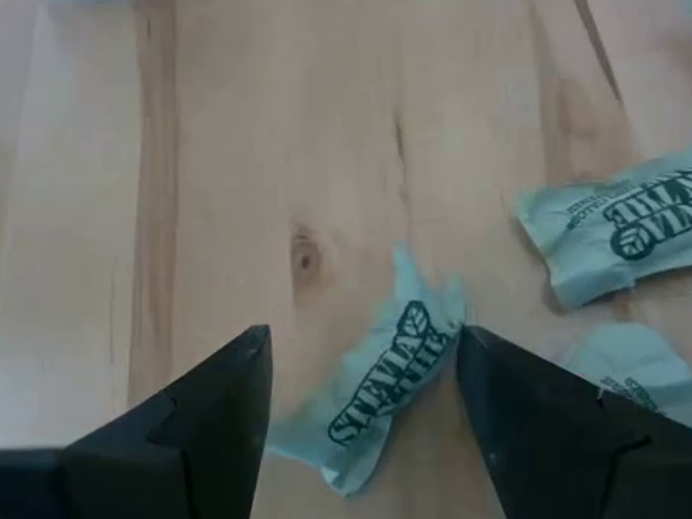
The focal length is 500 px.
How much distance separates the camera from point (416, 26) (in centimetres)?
14.4

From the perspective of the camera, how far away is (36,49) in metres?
0.17

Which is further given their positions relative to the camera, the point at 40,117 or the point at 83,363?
the point at 40,117

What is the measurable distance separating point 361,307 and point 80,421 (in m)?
0.08

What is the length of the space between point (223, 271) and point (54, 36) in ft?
0.37

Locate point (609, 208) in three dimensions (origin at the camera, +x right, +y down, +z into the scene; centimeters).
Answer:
(5.6, -1.1, 10.9)

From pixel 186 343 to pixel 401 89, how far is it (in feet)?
0.29

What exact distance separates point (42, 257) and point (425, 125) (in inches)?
4.48

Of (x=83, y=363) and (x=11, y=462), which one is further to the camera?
(x=83, y=363)

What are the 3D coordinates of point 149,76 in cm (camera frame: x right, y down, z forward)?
(-6.2, -5.8, 15.4)

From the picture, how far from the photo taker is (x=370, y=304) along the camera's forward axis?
0.12 m

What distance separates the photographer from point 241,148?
14.0 cm

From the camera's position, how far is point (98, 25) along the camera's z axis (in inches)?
6.49

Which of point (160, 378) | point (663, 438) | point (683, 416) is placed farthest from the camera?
point (160, 378)

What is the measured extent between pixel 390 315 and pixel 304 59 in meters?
0.08

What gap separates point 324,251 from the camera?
125 millimetres

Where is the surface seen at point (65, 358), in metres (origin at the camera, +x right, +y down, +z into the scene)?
(-0.074, 0.026, 0.126)

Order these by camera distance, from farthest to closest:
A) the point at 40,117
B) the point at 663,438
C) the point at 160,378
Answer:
the point at 40,117 → the point at 160,378 → the point at 663,438

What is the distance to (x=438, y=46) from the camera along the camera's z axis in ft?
0.46

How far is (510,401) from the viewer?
8.4 centimetres

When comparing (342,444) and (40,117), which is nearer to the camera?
(342,444)

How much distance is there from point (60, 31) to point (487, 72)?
14.3 cm

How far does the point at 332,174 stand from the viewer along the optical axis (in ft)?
0.43
